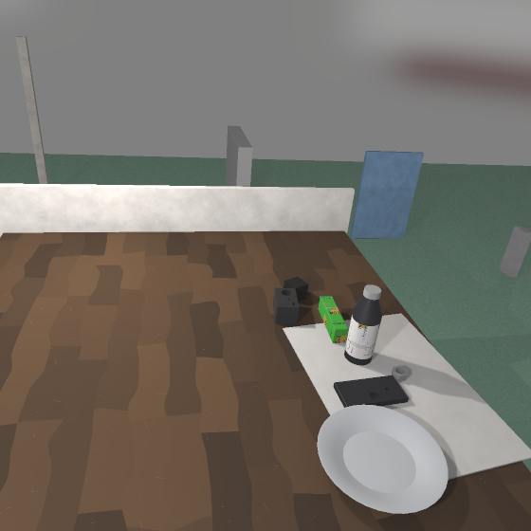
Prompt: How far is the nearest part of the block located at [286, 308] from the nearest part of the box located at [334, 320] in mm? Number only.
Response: 53

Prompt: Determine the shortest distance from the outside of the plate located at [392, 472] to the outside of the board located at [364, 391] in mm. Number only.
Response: 13

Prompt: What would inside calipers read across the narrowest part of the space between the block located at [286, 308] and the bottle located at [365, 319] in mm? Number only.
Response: 121

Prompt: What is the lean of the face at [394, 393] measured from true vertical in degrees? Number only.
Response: 90

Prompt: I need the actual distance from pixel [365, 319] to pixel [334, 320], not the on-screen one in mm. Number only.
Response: 117

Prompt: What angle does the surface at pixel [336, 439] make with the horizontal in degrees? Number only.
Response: 23

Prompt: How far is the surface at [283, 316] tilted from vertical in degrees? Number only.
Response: 0

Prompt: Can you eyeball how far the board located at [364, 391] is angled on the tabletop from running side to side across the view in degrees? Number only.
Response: 14

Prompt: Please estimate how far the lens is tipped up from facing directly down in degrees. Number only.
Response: 61

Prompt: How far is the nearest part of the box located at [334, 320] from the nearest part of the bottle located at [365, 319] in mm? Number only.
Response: 16

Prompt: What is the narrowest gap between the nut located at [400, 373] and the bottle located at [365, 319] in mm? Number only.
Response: 43

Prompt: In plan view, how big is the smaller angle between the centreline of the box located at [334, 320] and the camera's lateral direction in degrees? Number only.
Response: 82

